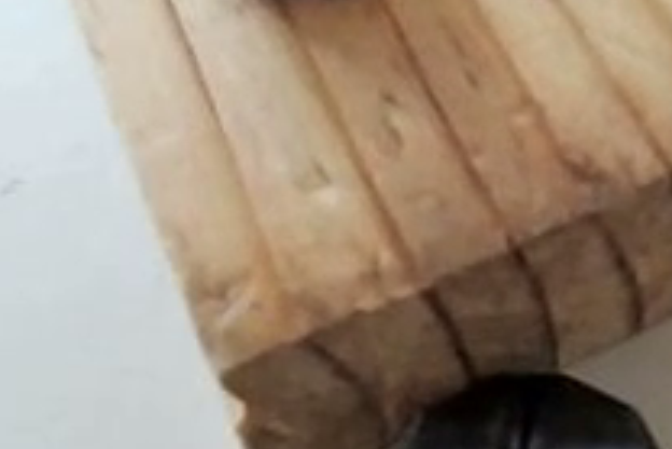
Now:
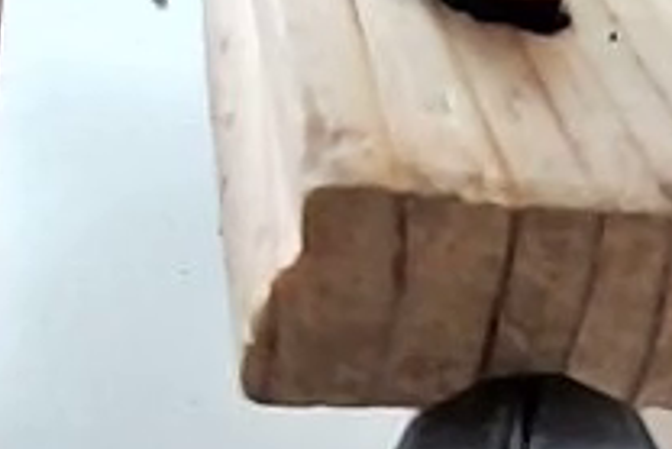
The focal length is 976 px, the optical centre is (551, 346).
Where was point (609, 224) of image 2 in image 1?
moved
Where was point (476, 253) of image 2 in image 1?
moved
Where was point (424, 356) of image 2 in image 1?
on the gripper
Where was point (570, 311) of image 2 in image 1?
moved
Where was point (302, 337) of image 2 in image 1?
on the gripper
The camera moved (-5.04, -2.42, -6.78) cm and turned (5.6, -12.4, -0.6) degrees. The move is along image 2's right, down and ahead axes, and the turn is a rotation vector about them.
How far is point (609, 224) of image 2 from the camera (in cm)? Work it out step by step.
Same point in image 1: it moved, so can't triangulate
Depth by eye ~ 8.1 cm
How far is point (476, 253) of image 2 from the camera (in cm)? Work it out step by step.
Same point in image 1: it moved, so can't triangulate
Depth by eye ~ 8.0 cm
